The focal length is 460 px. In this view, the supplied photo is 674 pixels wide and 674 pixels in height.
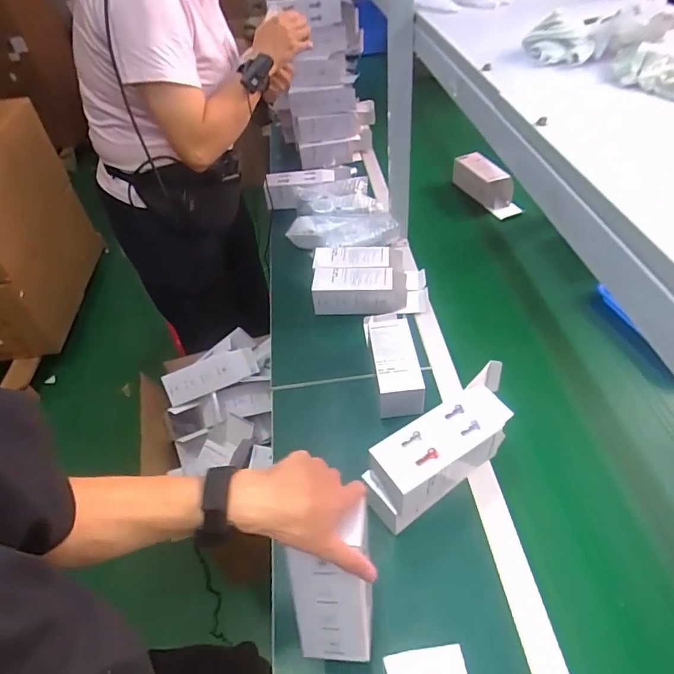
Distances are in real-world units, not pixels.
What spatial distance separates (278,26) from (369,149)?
60.2 cm

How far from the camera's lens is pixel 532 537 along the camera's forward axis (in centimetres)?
79.3

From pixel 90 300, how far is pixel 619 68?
2.302m

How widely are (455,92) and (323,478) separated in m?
0.561

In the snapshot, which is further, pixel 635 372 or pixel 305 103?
pixel 305 103

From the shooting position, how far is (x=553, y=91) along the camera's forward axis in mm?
574

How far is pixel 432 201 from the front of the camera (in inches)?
53.12

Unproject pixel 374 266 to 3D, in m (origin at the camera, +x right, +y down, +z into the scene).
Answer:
(0.080, -0.149, 0.965)

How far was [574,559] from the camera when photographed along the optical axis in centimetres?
75.0

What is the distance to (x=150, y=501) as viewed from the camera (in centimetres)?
37.8

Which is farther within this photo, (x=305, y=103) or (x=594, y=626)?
(x=305, y=103)

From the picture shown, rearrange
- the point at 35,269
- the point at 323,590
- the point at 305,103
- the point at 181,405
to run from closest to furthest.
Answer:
1. the point at 323,590
2. the point at 181,405
3. the point at 305,103
4. the point at 35,269

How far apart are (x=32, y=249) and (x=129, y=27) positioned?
149.1 centimetres

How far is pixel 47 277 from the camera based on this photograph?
6.617ft

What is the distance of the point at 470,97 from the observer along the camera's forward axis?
60.4 cm

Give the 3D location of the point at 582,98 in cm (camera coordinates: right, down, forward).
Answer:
(29.0, -28.2, 53.9)

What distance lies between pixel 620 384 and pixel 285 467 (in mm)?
695

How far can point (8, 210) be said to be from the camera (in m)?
1.815

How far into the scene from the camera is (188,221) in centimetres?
104.3

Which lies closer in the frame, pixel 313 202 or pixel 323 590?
pixel 323 590

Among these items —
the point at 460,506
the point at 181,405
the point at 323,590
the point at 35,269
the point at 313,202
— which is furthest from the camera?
the point at 35,269

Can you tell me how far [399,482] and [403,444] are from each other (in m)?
0.052

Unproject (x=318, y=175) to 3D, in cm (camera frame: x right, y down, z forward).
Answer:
(-5.2, -44.7, 126.5)
